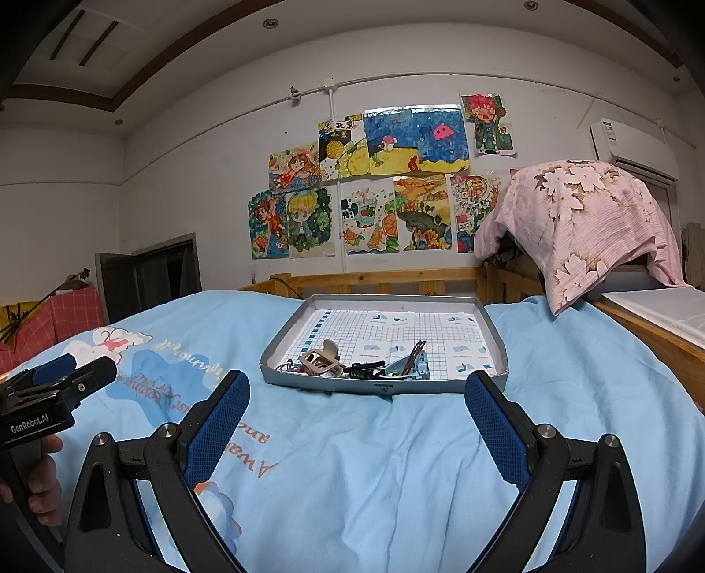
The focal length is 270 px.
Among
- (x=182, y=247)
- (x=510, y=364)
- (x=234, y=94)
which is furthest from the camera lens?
(x=182, y=247)

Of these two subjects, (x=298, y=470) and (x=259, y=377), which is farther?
(x=259, y=377)

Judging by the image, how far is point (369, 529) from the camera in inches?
5.68

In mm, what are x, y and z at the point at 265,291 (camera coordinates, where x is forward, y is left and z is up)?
(1265, 435, 31)

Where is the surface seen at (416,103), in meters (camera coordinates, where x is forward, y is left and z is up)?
(1.079, -0.305, 0.970)

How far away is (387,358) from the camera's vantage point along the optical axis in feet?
1.324

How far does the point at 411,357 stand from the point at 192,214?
1757 millimetres

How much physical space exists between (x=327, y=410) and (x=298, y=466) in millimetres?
101

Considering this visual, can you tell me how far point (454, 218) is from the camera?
116.3cm

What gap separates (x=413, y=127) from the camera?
1.111 metres

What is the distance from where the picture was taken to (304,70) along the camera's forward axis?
1.154m

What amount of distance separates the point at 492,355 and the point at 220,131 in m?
1.858

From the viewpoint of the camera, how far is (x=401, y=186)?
3.905 ft

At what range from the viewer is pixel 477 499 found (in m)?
0.149

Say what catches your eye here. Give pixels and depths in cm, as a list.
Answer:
- pink floral quilt (582, 221): 38.3 cm
- blue bedspread (573, 388): 21.1 cm
- shallow grey tray (496, 335): 37.8 cm
- wooden bed rail (388, 280): 125.0 cm

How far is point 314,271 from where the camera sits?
4.517 feet

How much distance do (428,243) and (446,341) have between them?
2.879 feet
